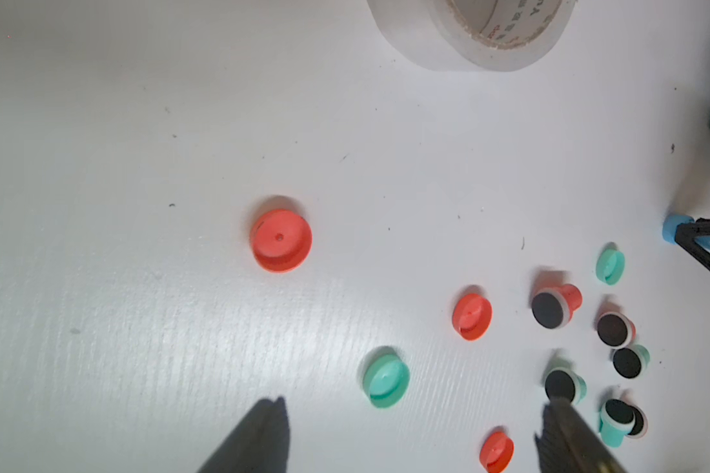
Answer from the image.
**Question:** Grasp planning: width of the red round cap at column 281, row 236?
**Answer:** 2.6 cm

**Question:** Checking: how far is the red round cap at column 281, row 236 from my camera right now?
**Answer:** 19.6 cm

